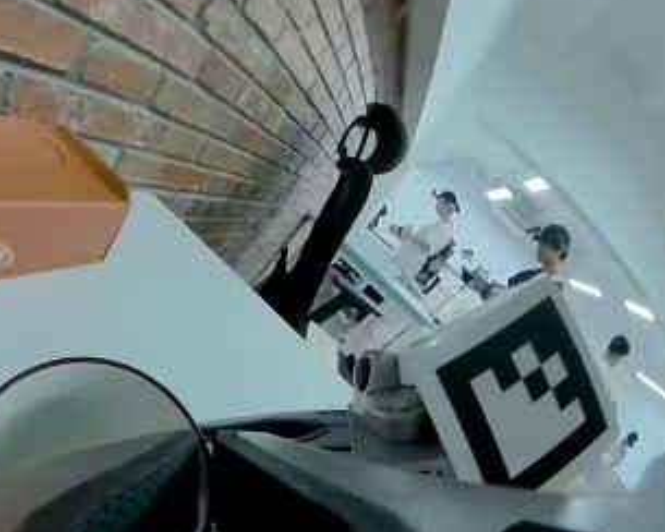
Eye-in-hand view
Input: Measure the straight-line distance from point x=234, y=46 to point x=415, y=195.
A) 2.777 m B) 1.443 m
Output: A) 2.777 m
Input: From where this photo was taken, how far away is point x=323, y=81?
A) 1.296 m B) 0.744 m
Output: B) 0.744 m
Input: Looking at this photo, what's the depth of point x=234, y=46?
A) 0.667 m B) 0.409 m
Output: B) 0.409 m
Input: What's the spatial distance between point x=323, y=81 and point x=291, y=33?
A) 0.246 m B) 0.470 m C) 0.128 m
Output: A) 0.246 m
